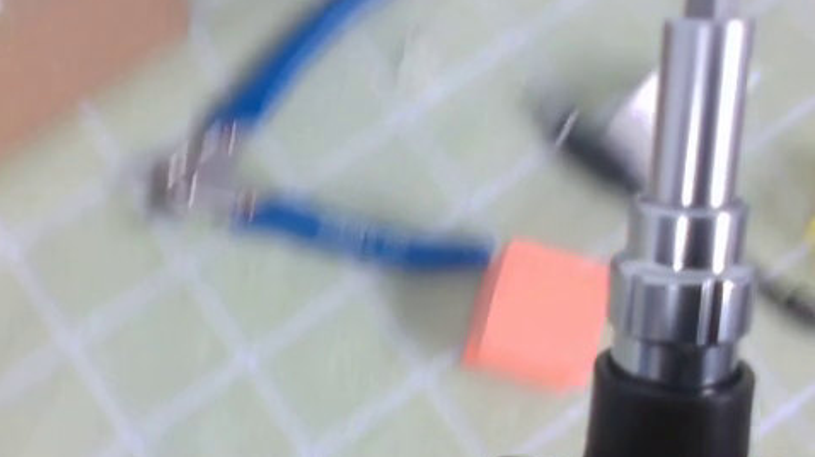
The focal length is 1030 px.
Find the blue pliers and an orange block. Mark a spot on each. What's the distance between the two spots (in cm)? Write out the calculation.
Blue pliers: at (191, 179), depth ≈ 38.2 cm
Orange block: at (539, 312), depth ≈ 32.6 cm
Offset across the image ≈ 12.4 cm
Depth offset = 38.2 − 32.6 = 5.6 cm
Distance = √(offset across the image² + depth offset²) = √(12.4² + 5.6²) = 13.6 cm
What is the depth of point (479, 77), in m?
0.387
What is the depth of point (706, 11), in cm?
9.6
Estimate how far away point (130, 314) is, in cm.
37.4
